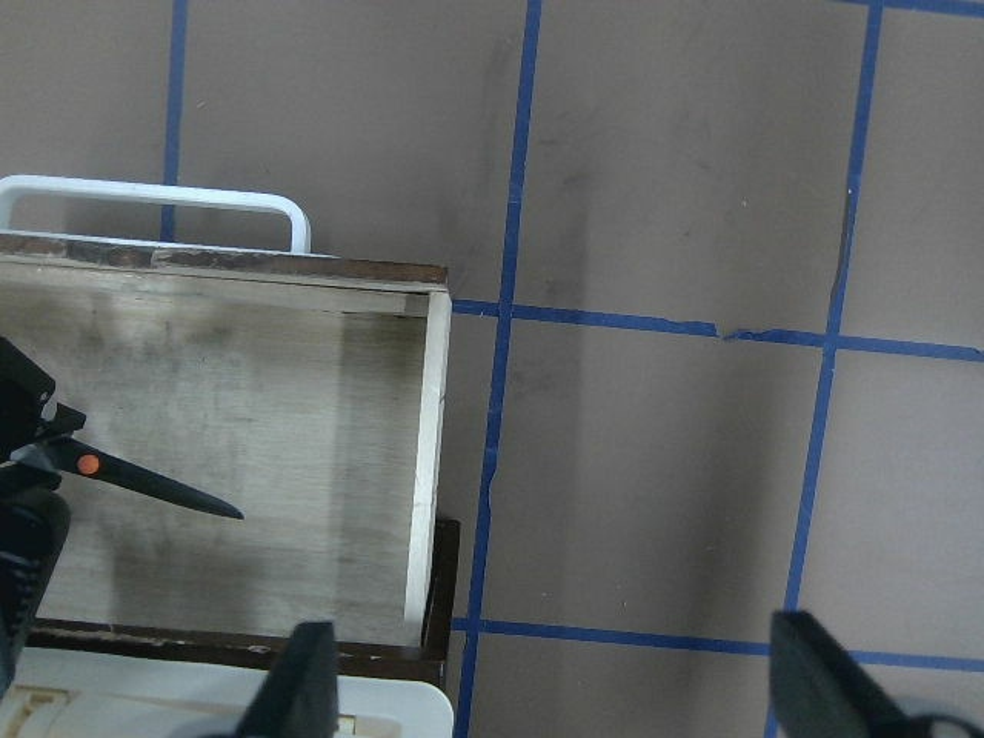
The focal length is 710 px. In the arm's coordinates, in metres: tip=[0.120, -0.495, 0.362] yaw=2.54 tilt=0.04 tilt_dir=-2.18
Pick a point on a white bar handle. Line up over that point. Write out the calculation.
White bar handle: at (16, 185)
Going straight down, the gripper lands at: (513, 419)
Offset right in the picture ≈ -0.260 m
Offset up in the picture ≈ 0.145 m
Picture right, in the arm's axes = (cos(yaw), sin(yaw)) = (cos(2.54), sin(2.54)) = (-0.824, 0.566)
Picture up, in the arm's axes = (-sin(yaw), cos(yaw)) = (-0.566, -0.824)
Move = offset right · picture right + offset up · picture up = -0.260 · (-0.824, 0.566) + 0.145 · (-0.566, -0.824) = (0.132, -0.267) m
Goal = tip + move = (0.120, -0.495) + (0.132, -0.267) = (0.252, -0.762) m
Length of the move = √(0.132² + (-0.267)²) = 0.298 m
Lined up before the move (within 0.02 m)? 0.298 ≥ 0.02, so no
